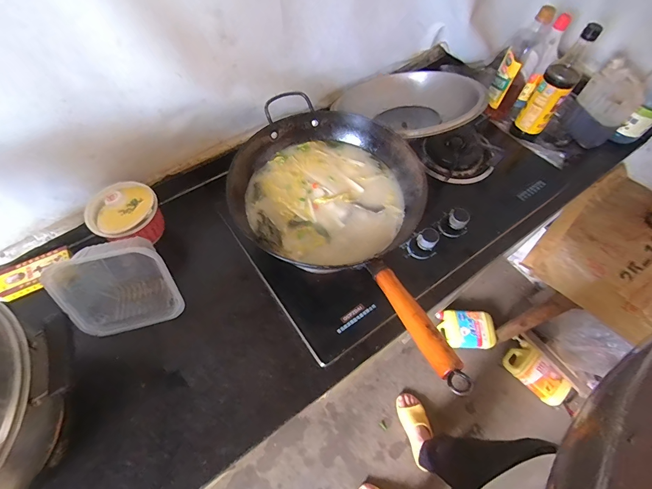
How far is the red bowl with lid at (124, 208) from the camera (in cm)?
63.8
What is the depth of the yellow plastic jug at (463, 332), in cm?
135.6
